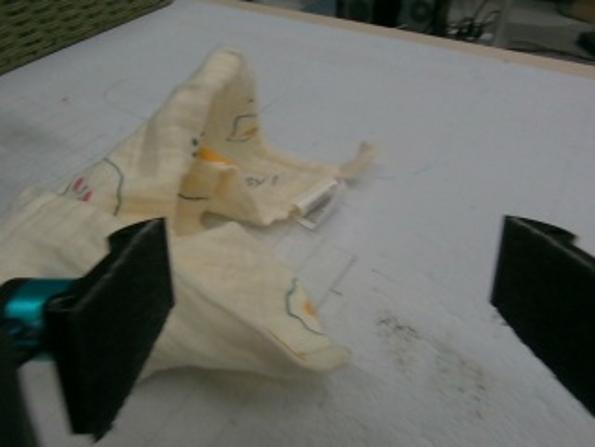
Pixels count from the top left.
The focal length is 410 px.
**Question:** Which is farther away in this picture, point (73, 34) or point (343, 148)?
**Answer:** point (73, 34)

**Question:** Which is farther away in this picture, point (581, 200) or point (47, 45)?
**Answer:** point (47, 45)

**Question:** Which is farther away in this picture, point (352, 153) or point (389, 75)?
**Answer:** point (389, 75)

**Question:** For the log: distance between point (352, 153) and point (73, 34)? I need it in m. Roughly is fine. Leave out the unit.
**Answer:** 0.36

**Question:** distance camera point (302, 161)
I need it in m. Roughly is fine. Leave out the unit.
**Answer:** 0.26

